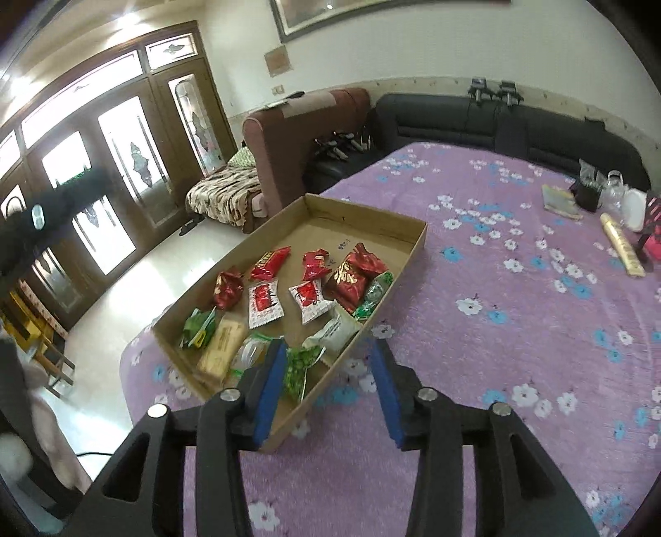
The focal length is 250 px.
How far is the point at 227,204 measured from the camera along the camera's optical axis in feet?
5.76

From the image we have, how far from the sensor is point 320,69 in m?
1.57

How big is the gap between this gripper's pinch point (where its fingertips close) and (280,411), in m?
0.11

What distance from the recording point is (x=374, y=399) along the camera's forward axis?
190 millimetres

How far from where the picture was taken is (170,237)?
2.48 meters

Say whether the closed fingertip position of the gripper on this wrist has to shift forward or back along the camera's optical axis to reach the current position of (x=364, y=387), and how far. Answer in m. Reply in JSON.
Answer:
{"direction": "forward", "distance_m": 0.071}

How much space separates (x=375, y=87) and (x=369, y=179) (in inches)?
61.45

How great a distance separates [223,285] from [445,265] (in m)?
0.27

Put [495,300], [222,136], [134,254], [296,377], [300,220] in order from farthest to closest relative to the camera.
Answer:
[222,136], [134,254], [300,220], [495,300], [296,377]

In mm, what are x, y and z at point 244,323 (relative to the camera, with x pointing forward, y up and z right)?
(260, -47, -91)

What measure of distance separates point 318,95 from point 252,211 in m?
0.88

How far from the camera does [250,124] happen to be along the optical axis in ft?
3.58

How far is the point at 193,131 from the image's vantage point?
2.33 m

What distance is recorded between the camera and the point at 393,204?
0.40m

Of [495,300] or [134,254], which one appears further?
[134,254]

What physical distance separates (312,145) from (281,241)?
46.53 inches

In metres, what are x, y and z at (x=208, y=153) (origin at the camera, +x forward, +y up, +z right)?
(2.615, 1.576, -1.499)

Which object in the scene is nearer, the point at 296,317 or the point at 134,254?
the point at 296,317

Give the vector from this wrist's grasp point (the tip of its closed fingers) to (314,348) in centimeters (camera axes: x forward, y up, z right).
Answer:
(8.1, -2.2, -1.4)

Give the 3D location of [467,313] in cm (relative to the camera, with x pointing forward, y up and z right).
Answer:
(22.9, -3.4, 13.9)

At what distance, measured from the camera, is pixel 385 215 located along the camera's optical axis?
319mm

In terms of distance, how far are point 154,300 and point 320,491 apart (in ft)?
6.95

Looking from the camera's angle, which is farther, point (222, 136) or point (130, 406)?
point (222, 136)

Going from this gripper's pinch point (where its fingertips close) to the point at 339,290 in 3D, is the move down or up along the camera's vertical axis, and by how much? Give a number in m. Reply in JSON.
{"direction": "up", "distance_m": 0.025}

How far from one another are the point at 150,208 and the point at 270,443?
119.36 inches

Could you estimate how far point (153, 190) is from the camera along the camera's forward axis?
87.40 inches

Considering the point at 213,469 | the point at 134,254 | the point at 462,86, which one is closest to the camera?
the point at 213,469
